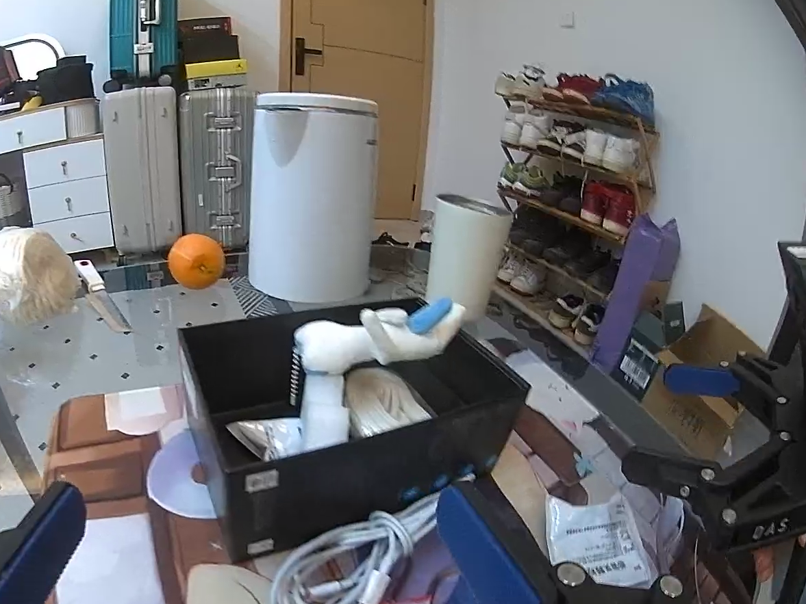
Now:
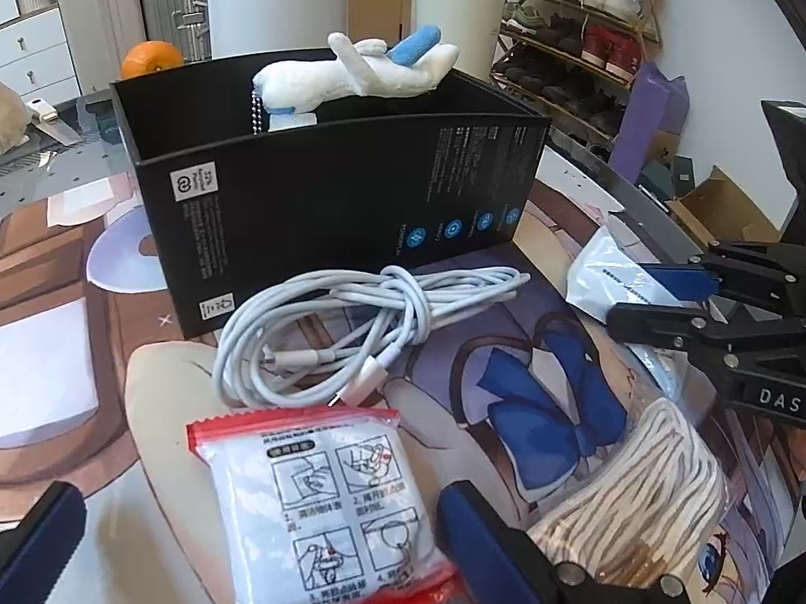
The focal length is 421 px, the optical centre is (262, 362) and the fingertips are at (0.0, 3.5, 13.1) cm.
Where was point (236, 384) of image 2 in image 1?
out of view
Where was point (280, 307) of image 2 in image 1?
[309, 560]
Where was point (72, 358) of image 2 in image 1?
[139, 564]
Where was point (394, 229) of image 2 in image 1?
[394, 492]
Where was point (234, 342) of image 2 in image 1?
[277, 584]
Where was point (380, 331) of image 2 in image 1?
[378, 555]
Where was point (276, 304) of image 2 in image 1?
[306, 558]
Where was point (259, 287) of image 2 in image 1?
[294, 543]
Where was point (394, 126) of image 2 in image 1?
[405, 431]
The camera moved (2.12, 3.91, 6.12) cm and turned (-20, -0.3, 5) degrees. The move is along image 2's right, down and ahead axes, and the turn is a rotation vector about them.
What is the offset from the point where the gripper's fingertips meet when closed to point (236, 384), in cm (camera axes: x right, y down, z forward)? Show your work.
Same point in image 1: out of view, so can't triangulate
Depth by eye ≈ 12.2 cm
Right of the camera = (x - centre x) * depth / focal length = (236 - 262) * 12.2 / 421 = -0.8 cm
Down from the camera = (y - centre y) * depth / focal length = (384 - 362) * 12.2 / 421 = 0.6 cm
From the fingertips = (right, down, depth) - fingertips = (-0.8, 0.6, 12.2) - (0.0, 3.5, 13.1) = (-0.8, -2.9, -0.9) cm
If I closed now, would that point be between the fingertips? no
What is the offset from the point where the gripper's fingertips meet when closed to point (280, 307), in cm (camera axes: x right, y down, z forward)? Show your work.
Same point in image 1: (309, 560)
Lens distortion: too large to triangulate
Depth by eye ≈ 12.9 cm
Right of the camera = (x - centre x) * depth / focal length = (280 - 262) * 12.9 / 421 = 0.6 cm
Down from the camera = (y - centre y) * depth / focal length = (307 - 362) * 12.9 / 421 = -1.7 cm
From the fingertips = (right, down, depth) - fingertips = (0.6, -1.7, 12.9) - (0.0, 3.5, 13.1) = (0.6, -5.2, -0.2) cm
If I closed now, would that point be between the fingertips? no
